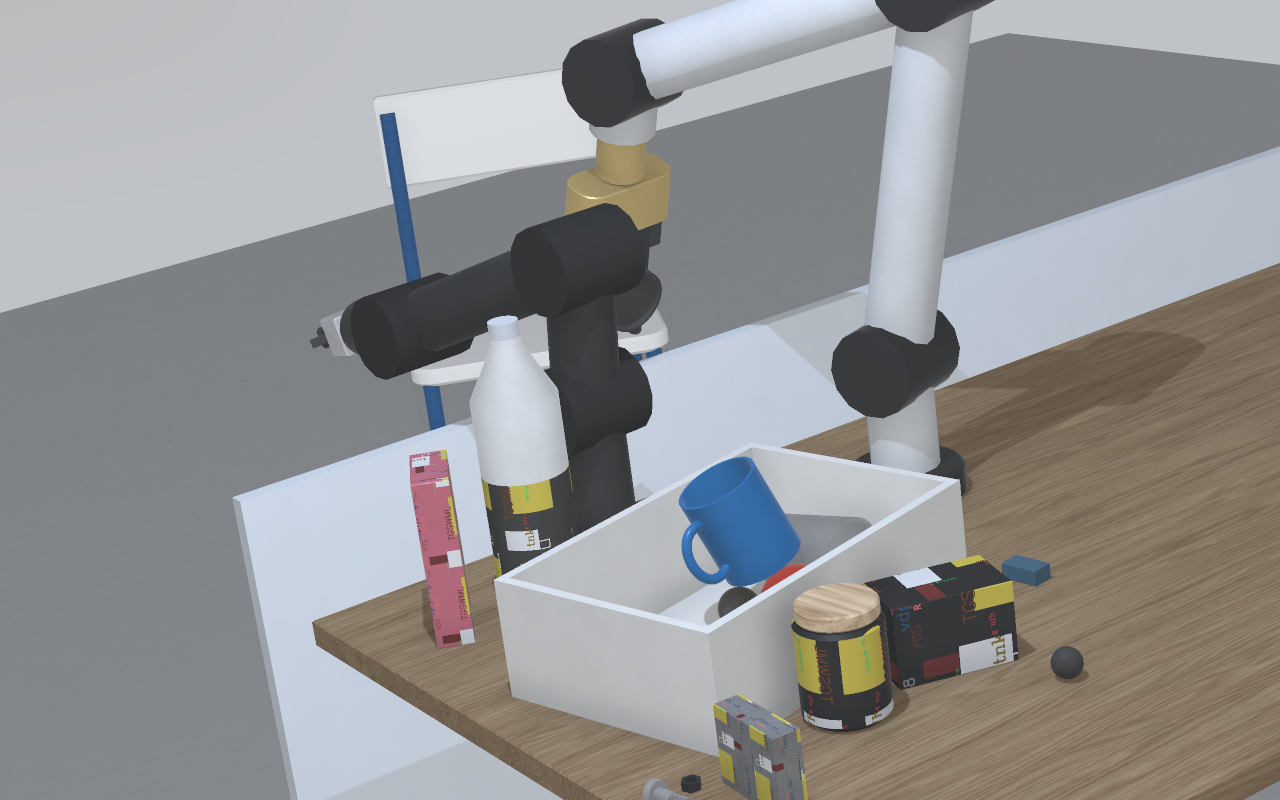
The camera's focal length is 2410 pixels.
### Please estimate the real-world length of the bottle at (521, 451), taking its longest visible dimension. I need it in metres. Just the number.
0.24

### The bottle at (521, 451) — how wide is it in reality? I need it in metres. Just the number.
0.09

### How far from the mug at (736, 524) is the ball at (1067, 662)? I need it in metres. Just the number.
0.33

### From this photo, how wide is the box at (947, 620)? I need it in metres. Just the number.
0.12

